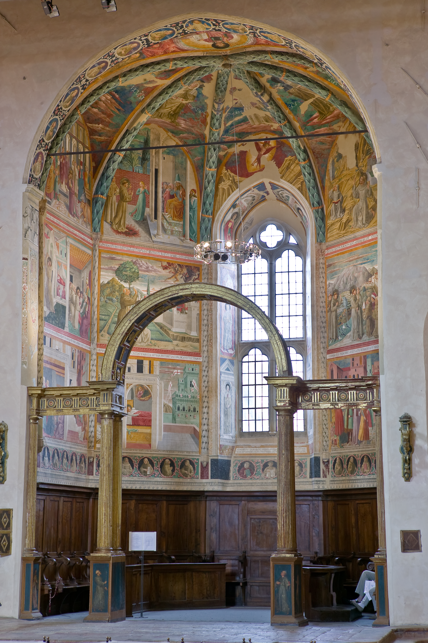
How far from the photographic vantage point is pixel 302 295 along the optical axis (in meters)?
23.5

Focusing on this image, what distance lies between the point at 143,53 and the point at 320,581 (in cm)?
1214

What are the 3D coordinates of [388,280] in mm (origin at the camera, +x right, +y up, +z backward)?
(3318, 782, -15930)

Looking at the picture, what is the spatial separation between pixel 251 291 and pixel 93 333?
4.94 m

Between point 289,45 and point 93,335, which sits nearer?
point 289,45

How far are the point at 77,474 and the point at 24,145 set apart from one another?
799cm

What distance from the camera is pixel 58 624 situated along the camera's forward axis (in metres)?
15.2

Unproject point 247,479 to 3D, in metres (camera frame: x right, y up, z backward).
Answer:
(0.88, -4.16, -22.11)

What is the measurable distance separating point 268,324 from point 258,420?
694 cm

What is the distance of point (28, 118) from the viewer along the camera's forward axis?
17.8 metres

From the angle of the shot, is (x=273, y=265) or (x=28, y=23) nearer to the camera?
(x=28, y=23)

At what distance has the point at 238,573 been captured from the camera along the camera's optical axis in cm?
2122

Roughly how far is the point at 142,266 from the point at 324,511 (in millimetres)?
8046

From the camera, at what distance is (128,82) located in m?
20.7

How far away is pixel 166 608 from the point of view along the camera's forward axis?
19359 millimetres

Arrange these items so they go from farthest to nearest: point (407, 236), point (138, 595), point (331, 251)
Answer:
point (331, 251) > point (138, 595) > point (407, 236)

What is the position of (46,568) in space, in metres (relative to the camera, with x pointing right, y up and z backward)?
(-3.60, -5.31, -17.98)

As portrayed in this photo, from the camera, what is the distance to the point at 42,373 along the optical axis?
1775 cm

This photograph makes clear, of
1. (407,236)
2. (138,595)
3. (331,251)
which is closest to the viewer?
(407,236)

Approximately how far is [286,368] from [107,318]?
23.3 ft

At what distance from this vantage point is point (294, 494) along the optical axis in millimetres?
16219

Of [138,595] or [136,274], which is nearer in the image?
[138,595]

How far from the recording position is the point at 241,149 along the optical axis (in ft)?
78.3
